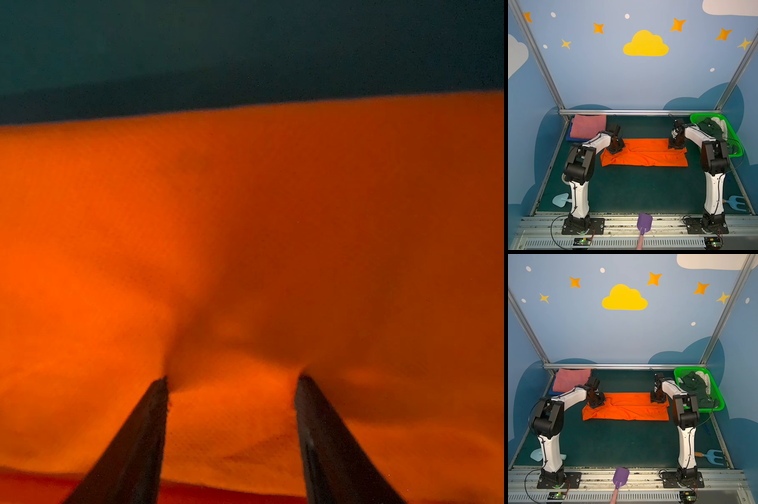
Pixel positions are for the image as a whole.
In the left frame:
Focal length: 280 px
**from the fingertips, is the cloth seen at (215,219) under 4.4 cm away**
no

